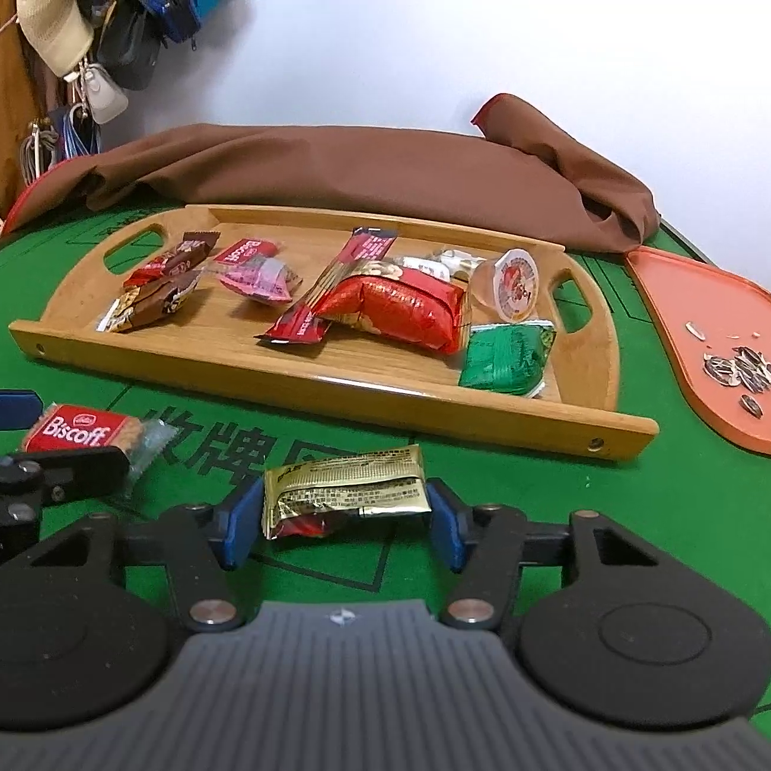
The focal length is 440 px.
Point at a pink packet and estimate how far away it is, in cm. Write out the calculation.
Location: (265, 279)
Edges: (233, 266), (293, 290)
Size in pixels = sqrt((293 - 233)**2 + (290 - 266)**2) = 65 px
Physical size ~ 4.0 cm
Distance from the camera = focal length * physical size / size in pixels = 440 * 4.0 / 65 = 27.1 cm
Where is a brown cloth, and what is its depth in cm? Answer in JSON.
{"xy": [528, 178], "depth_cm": 47.3}
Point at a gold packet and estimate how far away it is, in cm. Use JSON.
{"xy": [308, 499], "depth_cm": 13.6}
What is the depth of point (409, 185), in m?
0.457
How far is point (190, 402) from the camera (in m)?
0.220
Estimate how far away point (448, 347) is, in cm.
22.6
